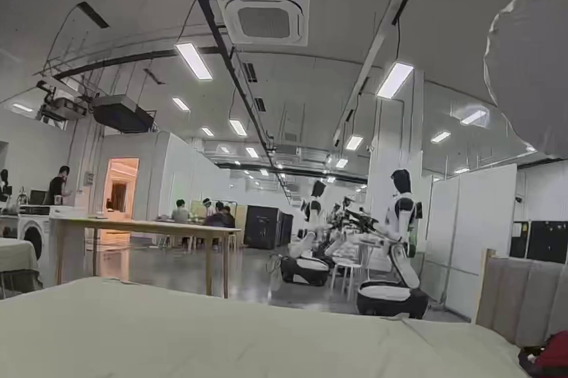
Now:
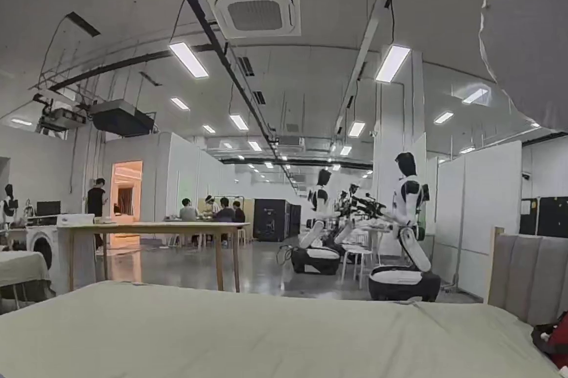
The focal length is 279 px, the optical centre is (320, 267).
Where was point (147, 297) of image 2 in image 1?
[136, 296]
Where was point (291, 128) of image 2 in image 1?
[289, 137]
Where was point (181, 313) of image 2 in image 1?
[170, 316]
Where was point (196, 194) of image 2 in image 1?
[190, 196]
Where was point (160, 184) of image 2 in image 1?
[155, 183]
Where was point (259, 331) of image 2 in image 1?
[249, 339]
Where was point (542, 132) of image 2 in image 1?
[538, 157]
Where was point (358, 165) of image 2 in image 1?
[353, 178]
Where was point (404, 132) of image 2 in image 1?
[401, 149]
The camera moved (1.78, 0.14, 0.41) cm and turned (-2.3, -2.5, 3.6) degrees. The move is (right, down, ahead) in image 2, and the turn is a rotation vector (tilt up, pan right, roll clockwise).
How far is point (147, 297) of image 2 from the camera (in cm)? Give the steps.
In image 1: (136, 296)
Lens distortion: too large to triangulate
Depth ≈ 103.3 cm
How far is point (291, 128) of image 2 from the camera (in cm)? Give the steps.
In image 1: (289, 137)
Lens distortion: too large to triangulate
Depth ≈ 824.4 cm
